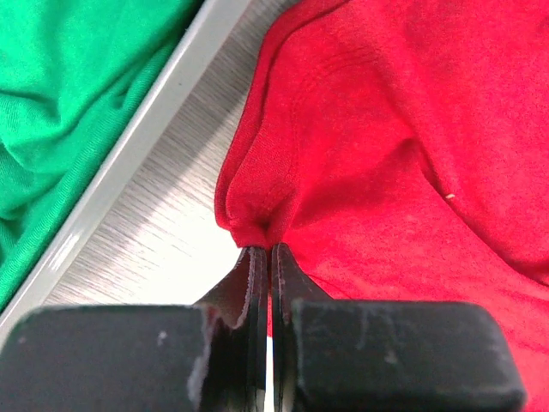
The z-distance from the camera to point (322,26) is 135 millimeters.
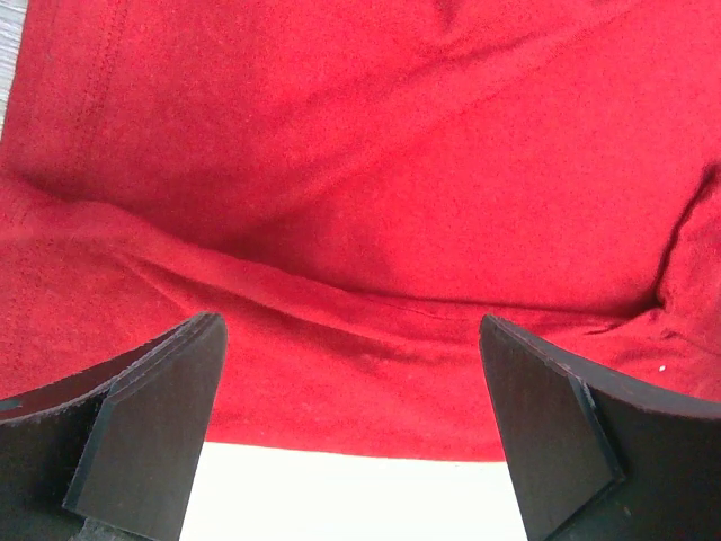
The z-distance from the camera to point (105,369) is 96 millimeters.
